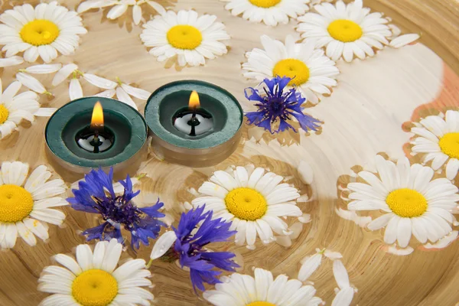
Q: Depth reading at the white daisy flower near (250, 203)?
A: 40.0 centimetres
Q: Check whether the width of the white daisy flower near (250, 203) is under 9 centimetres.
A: yes
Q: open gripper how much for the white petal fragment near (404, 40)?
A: 0.5 centimetres
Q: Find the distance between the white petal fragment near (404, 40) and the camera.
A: 47.7 centimetres
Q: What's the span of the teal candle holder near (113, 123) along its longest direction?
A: 3.9 centimetres
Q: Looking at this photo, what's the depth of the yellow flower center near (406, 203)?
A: 40.8 centimetres
